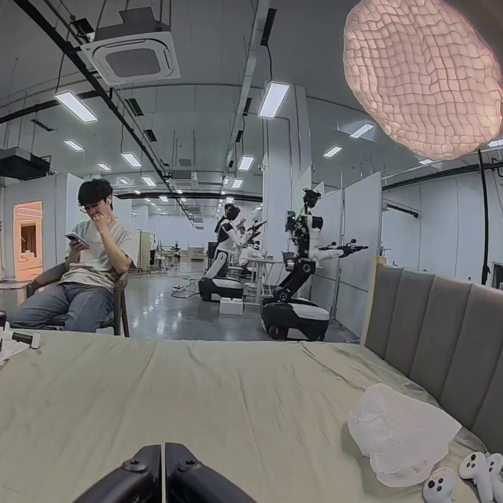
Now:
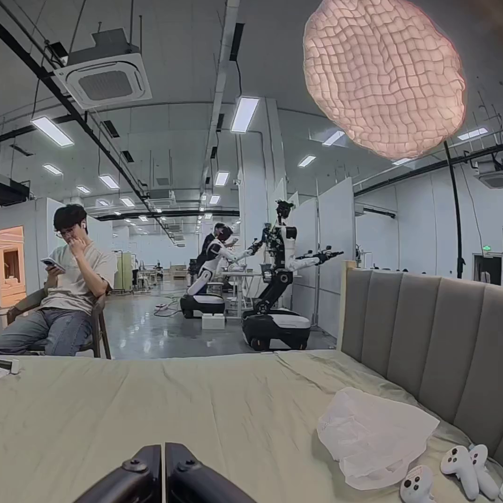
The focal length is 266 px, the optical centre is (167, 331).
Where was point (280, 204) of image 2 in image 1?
[308, 193]
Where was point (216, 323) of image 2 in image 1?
[234, 308]
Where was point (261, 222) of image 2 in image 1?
[284, 209]
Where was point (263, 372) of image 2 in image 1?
[290, 361]
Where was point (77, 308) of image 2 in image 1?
[99, 284]
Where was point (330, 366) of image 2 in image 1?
[355, 361]
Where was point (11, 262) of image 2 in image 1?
[29, 237]
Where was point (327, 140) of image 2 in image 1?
[355, 133]
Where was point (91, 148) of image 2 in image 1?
[115, 125]
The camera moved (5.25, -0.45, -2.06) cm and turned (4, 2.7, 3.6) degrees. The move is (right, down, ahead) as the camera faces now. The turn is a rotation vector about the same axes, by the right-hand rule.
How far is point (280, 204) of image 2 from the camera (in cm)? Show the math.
In image 1: (308, 193)
Lens distortion: too large to triangulate
Depth by eye ≈ 239.7 cm
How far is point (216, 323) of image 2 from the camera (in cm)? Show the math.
In image 1: (234, 308)
Lens distortion: small
Without the rotation = (234, 308) rotated by (-4, -2.7, -3.6) degrees = (220, 323)
Shift in x = 220 - 216 = 4 px, too small to triangulate
Depth by eye ≈ 351.7 cm
